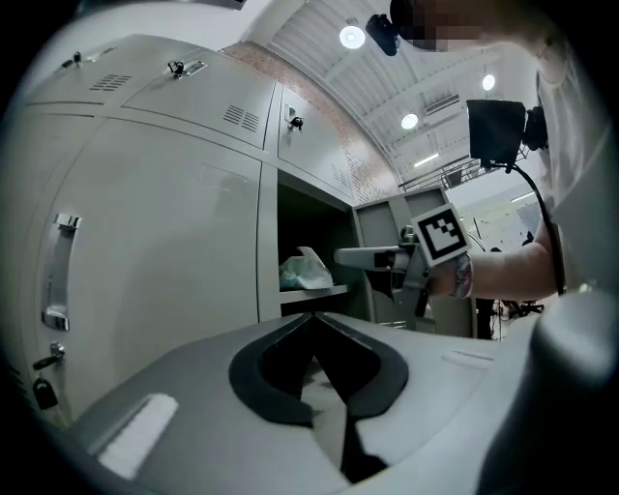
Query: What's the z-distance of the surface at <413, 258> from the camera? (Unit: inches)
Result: About 6.4 inches.
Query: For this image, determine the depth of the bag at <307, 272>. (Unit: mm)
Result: About 295 millimeters.
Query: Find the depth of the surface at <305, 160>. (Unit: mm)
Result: About 303 millimeters.
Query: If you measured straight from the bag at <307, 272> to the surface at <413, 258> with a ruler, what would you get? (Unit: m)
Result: About 0.194 meters.
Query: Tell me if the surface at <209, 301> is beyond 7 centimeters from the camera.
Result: Yep.
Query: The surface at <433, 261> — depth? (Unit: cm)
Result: About 14.4 centimeters.
